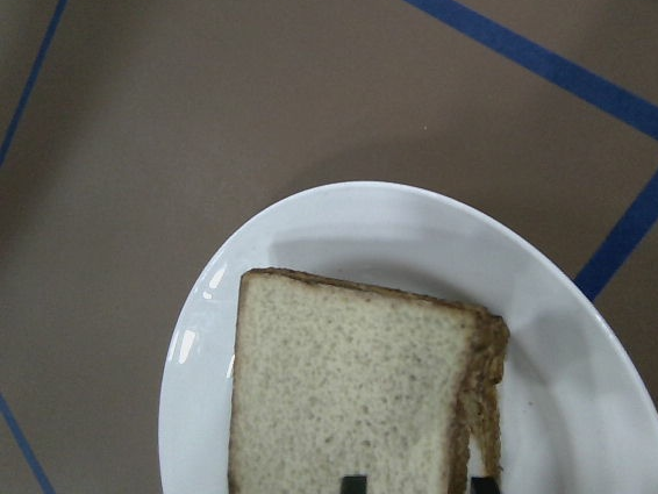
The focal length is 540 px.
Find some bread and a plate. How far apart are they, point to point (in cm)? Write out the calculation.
Bread: pixel (367, 380), depth ≈ 19.0 cm
Plate: pixel (583, 430), depth ≈ 17.7 cm
Offset across the image ≈ 7.2 cm
Depth offset = 19.0 - 17.7 = 1.3 cm
Distance = sqrt(offset across the image^2 + depth offset^2) = sqrt(7.2^2 + 1.3^2) = 7.3 cm
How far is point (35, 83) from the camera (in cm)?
39.3
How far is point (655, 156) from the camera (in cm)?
18.8
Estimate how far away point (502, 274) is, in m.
0.186
